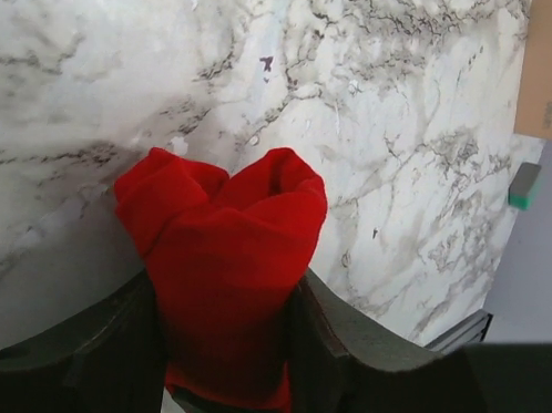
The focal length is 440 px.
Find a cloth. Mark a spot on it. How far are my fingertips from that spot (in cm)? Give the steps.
Where the fingertips would meet: pixel (225, 269), depth ~ 14.9 cm
Cloth: pixel (225, 243), depth ~ 10.6 cm
Ahead = object depth - fingertip depth = 10.6 - 14.9 = -4.3 cm
Right of the fingertips ~ 0.2 cm
Down from the fingertips ~ -1.2 cm
Straight-line distance = sqrt(ahead**2 + right**2 + down**2) = sqrt((-4.3)**2 + 0.2**2 + (-1.2)**2) = 4.5 cm
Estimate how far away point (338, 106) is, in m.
0.199
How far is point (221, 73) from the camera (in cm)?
14.3
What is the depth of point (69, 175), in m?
0.117
